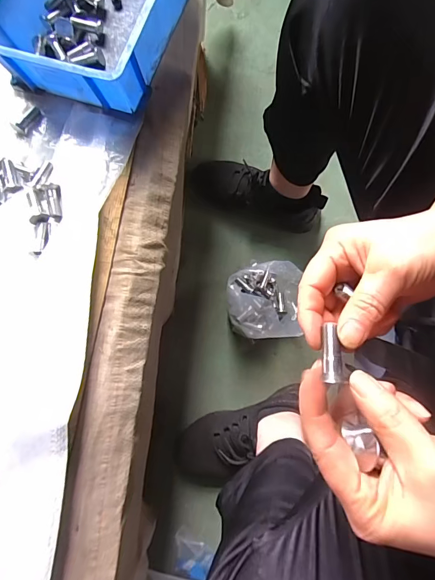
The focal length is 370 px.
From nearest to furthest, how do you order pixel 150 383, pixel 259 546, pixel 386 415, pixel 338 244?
pixel 386 415 < pixel 338 244 < pixel 259 546 < pixel 150 383

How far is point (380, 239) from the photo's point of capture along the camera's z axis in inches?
8.99

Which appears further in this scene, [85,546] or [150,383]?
[150,383]

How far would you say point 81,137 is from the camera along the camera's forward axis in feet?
1.263

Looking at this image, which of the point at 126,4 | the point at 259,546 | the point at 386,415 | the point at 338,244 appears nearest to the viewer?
the point at 386,415

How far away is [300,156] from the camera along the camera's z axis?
49.5 centimetres

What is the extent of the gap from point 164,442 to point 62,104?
20.66 inches

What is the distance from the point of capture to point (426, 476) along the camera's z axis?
19.0 cm

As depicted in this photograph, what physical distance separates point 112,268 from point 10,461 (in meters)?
0.182

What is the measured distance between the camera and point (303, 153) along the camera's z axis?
1.609ft

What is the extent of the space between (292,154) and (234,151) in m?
0.244

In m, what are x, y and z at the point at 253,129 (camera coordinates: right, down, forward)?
(0.074, -0.331, 0.719)

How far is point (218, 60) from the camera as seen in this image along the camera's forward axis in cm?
72.2

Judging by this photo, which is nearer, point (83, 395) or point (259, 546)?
point (259, 546)

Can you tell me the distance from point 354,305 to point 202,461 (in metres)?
0.478

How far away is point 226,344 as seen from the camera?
0.676m

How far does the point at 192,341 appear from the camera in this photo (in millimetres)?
675

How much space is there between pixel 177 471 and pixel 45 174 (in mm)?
506

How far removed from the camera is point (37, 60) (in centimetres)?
32.6

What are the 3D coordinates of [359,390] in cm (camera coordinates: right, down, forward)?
(8.0, 5.5, 21.4)

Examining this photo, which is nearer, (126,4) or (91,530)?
(91,530)

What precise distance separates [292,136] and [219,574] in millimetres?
461

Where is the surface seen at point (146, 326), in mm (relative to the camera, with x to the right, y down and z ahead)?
(-75, 36, 399)
